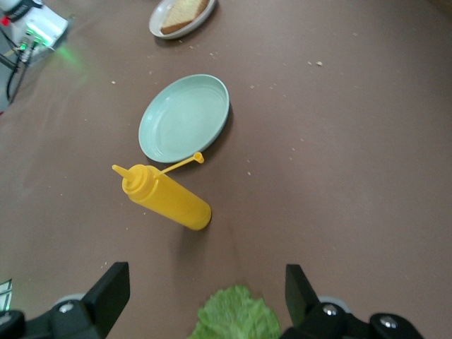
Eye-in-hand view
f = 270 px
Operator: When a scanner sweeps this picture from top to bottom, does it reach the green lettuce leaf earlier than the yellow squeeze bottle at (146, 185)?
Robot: no
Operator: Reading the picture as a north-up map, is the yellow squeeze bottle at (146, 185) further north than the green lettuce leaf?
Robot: yes
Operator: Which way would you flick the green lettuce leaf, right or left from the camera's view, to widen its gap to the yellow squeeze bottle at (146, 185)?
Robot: right
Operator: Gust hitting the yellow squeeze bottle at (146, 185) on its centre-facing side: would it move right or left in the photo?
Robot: left
